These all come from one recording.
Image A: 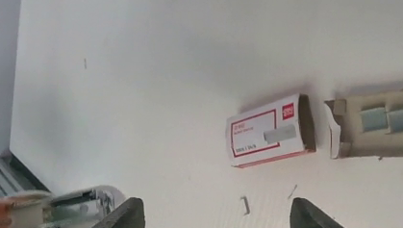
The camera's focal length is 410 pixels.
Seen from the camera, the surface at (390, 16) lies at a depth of 23.5cm.
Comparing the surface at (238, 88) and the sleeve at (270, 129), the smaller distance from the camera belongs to the sleeve at (270, 129).
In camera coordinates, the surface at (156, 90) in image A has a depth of 40.9cm.
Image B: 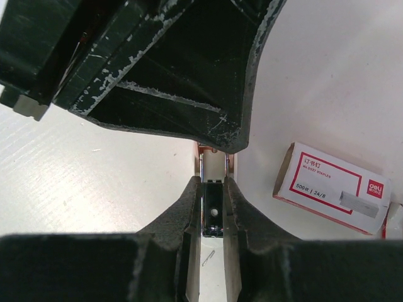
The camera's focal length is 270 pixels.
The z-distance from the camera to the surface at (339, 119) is 18.5cm.
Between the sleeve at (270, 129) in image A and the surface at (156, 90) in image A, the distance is 16.2cm.
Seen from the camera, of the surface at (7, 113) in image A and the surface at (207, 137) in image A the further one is the surface at (7, 113) in image A.
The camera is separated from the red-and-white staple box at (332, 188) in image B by 16.4cm.
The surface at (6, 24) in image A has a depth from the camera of 76.6cm.
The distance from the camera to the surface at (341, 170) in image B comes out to 16.7cm.
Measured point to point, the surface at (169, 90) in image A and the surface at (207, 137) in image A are 6.8cm apart.
